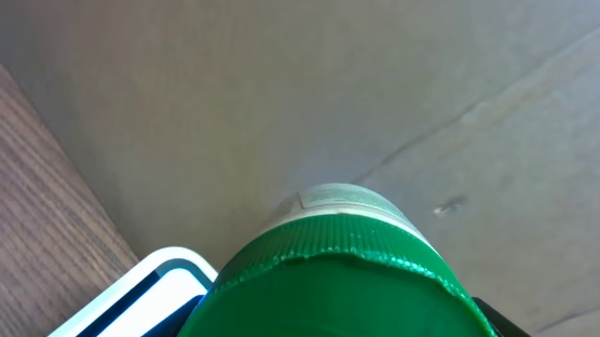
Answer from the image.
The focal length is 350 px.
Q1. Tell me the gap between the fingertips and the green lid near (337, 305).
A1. 34 millimetres

